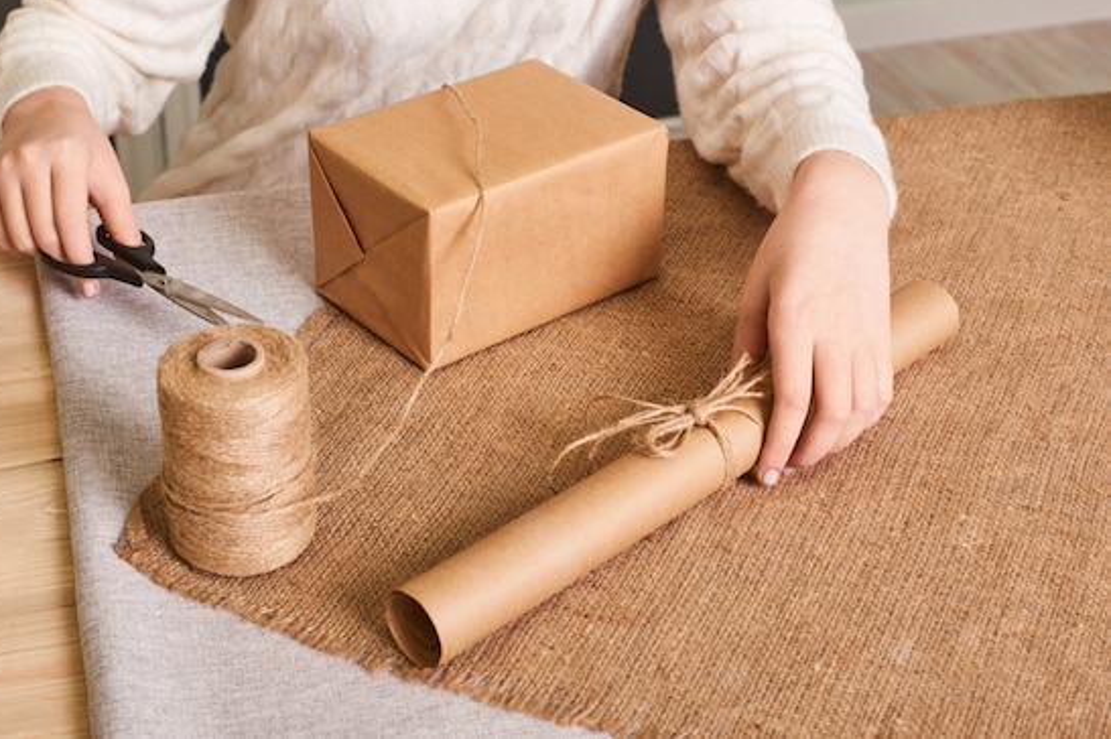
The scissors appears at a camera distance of 1.29 meters.
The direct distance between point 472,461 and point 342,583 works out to 0.12 meters.
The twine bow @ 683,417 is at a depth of 1.18 meters.
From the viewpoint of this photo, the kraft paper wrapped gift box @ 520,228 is 1.26 meters away.
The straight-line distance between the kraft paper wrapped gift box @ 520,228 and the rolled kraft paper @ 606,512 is 0.20 meters.
